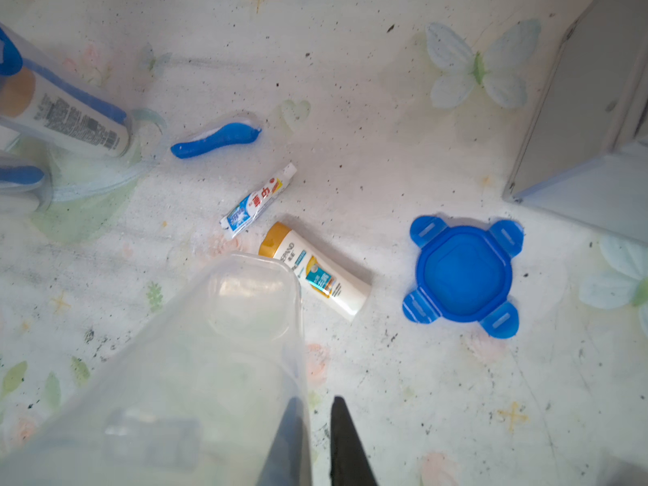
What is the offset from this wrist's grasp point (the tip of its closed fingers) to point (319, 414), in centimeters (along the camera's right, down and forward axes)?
(-0.2, 11.9, 19.5)

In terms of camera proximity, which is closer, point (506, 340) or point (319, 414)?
point (506, 340)

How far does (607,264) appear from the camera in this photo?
25.9 cm

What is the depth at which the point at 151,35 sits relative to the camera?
341mm

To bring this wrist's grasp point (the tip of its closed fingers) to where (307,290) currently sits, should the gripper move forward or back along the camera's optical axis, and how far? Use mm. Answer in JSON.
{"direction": "forward", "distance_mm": 206}

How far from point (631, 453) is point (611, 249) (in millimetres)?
171

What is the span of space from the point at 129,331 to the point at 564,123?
47.2 centimetres

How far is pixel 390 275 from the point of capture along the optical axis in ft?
0.938

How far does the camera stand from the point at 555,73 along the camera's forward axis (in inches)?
10.58

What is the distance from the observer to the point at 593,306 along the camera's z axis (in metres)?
0.259

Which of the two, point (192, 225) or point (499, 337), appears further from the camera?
point (192, 225)

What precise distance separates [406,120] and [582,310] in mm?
237

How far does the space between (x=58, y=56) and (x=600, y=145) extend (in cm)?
57.6

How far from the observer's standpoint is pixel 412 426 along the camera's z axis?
274 mm

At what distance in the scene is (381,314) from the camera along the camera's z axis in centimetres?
28.5

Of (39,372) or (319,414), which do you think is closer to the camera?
(319,414)

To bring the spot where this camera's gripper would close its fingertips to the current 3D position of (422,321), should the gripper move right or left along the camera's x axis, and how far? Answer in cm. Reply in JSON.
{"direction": "right", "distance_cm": 10.1}

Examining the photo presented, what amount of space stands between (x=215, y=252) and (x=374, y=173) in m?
0.197

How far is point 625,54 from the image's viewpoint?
0.570ft

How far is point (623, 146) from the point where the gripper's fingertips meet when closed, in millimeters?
195

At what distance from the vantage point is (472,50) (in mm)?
286

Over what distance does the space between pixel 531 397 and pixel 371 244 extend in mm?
201

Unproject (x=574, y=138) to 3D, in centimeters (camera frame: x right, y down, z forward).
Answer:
(16.8, -6.5, 19.3)

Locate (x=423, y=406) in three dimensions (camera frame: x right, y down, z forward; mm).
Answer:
(100, 155, 274)

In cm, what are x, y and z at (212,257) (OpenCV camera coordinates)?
(-13.2, 1.7, 31.5)
